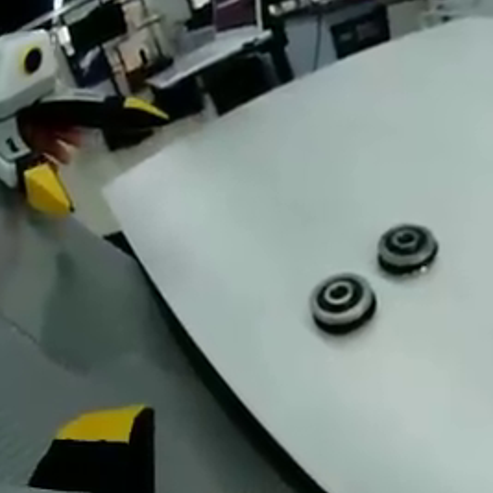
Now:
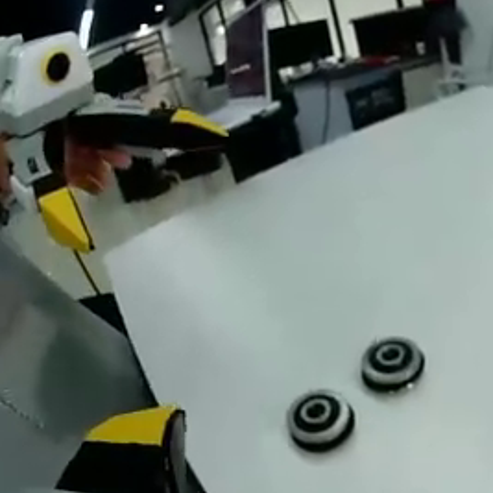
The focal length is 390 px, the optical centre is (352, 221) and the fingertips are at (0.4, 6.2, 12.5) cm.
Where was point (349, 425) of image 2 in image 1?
[371, 306]
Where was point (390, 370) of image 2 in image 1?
[405, 252]
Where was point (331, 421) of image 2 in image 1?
[353, 303]
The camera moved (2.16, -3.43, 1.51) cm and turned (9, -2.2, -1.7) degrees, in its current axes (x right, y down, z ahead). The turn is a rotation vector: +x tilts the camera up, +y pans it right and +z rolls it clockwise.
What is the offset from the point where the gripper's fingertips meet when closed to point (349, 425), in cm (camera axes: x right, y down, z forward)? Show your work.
Same point in image 1: (371, 306)
Lens distortion: too large to triangulate
Estimated depth ~ 22.3 cm
Right of the camera ~ -0.2 cm
Down from the camera ~ 12.9 cm
Offset = (right, down, depth) - fingertips = (-0.2, 12.9, 22.3) - (0.4, 6.2, 12.5) = (-0.6, 6.7, 9.8) cm
Is that point where the fingertips would close? no
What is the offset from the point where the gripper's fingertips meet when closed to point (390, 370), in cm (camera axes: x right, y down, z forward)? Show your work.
Same point in image 1: (405, 252)
Lens distortion: too large to triangulate
Estimated depth ~ 24.9 cm
Right of the camera ~ 2.6 cm
Down from the camera ~ 10.1 cm
Offset = (right, down, depth) - fingertips = (2.6, 10.1, 24.9) - (0.4, 6.2, 12.5) = (2.2, 3.9, 12.4) cm
Is that point where the fingertips would close? no
